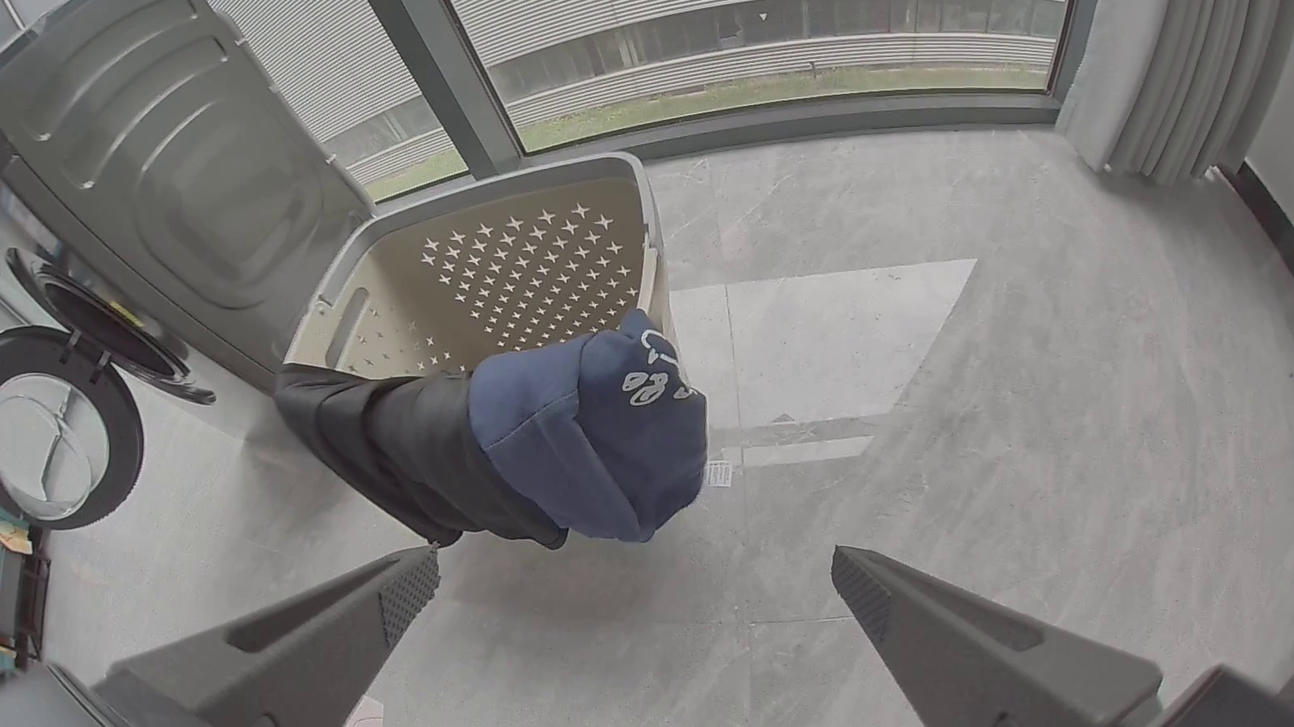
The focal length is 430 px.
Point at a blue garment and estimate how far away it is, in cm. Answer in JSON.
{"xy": [594, 423], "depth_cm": 25.3}
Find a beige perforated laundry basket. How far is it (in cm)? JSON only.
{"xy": [529, 258], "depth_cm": 51.2}
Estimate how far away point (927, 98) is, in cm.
80.8
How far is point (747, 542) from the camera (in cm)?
48.5
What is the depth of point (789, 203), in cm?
78.9
